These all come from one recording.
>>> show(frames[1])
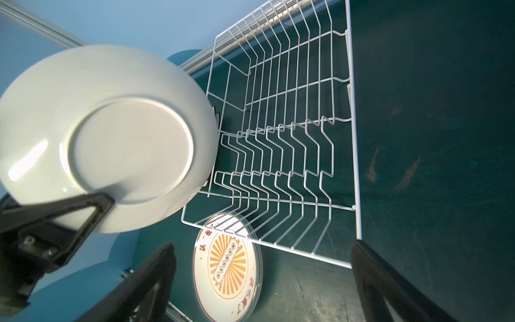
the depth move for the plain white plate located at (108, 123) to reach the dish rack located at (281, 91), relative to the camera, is farther
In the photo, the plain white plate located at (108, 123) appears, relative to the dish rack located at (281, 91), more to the left.
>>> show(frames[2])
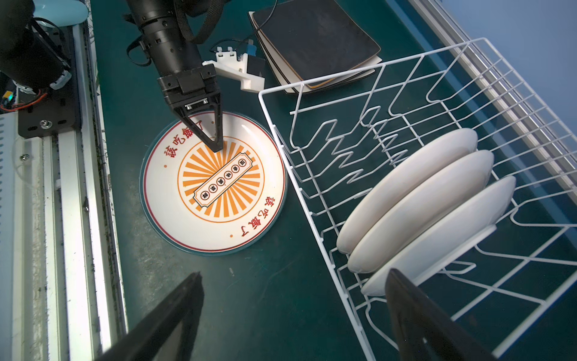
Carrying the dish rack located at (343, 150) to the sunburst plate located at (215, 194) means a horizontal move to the left in the frame.
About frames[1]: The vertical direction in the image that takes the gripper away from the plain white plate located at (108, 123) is down.
